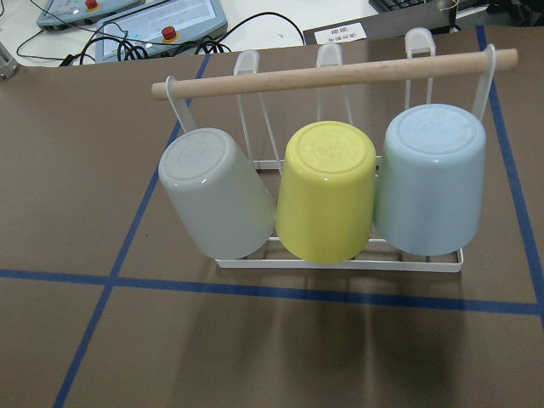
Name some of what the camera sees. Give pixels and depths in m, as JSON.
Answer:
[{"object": "wooden dowel", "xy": [341, 75], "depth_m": 0.268}]

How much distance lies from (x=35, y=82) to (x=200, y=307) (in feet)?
1.855

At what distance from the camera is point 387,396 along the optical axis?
300mm

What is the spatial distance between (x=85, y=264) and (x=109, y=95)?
0.307 metres

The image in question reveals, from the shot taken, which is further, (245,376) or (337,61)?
(245,376)

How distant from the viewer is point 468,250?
35.6cm

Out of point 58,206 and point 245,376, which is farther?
point 58,206

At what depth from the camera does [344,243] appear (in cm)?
28.0

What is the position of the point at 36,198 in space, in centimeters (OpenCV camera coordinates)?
(-30.6, -0.6, 50.9)

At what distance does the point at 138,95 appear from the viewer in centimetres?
60.3

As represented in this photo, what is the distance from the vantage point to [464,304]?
0.329 meters

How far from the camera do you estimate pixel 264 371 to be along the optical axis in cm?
32.8

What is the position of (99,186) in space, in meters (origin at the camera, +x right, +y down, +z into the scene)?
(-0.220, -0.021, 0.500)

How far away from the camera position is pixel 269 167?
459mm

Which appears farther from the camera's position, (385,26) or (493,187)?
(385,26)

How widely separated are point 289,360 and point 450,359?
0.128 metres

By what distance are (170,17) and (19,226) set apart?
0.613 meters

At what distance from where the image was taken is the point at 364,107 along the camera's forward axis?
49.3 cm
